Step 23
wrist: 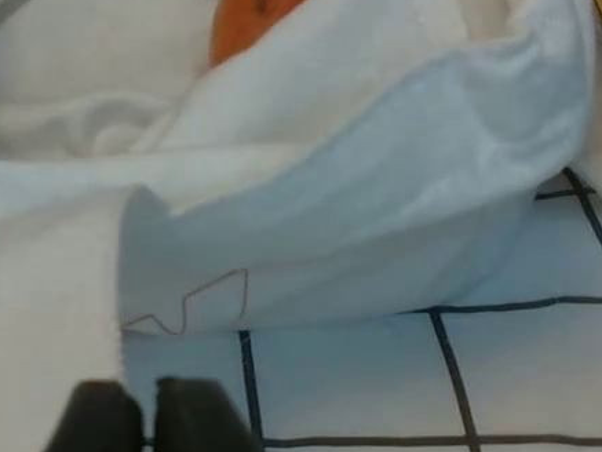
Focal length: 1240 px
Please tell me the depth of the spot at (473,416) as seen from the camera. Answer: About 29.1 centimetres.
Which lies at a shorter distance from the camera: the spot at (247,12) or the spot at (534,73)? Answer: The spot at (534,73).
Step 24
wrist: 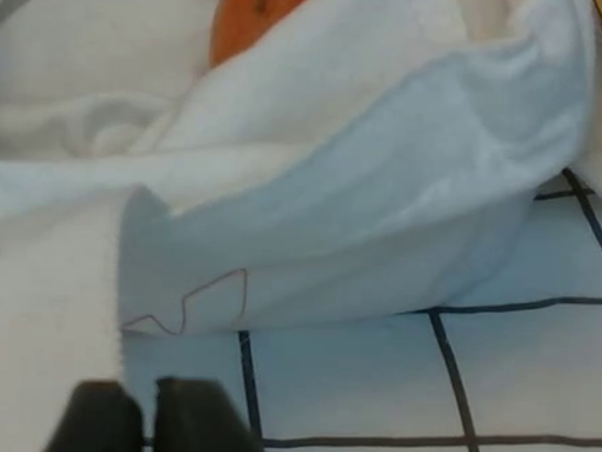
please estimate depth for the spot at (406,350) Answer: About 30.1 centimetres.
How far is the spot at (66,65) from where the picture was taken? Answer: About 35.4 centimetres.
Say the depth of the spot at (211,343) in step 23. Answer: About 29.4 centimetres.
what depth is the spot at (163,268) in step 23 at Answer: About 24.0 centimetres.
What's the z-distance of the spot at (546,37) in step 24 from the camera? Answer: About 23.5 centimetres.
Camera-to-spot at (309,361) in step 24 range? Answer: About 29.5 centimetres.
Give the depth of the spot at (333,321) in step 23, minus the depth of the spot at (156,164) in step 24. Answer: 7.0 centimetres.
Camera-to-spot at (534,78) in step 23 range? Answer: About 23.4 centimetres.
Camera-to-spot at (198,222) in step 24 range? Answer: About 22.6 centimetres.
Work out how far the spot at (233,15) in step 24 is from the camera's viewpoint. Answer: About 31.5 centimetres.
